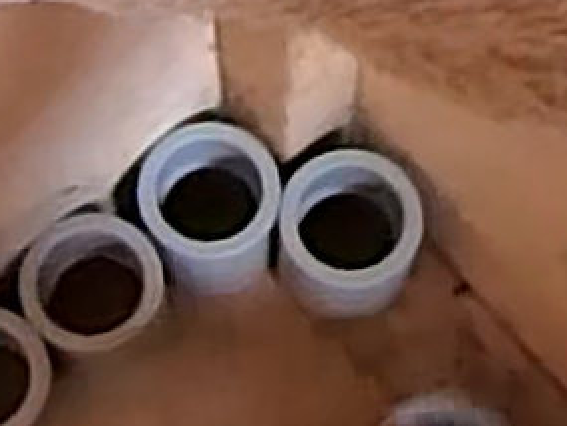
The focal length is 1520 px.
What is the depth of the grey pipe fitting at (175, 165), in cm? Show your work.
Edge pixels: (207, 120), (207, 295)
Real size ≈ 4.0 cm
Size in pixels = 295 − 120 = 175 px
Distance = focal length × real size ÷ size in pixels = 1520 × 4.0 ÷ 175 = 34.7 cm
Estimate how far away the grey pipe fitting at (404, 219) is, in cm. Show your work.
Edge pixels: (350, 147), (350, 317)
Real size ≈ 3.9 cm
Size in pixels = 317 − 147 = 170 px
Distance = focal length × real size ÷ size in pixels = 1520 × 3.9 ÷ 170 = 34.9 cm
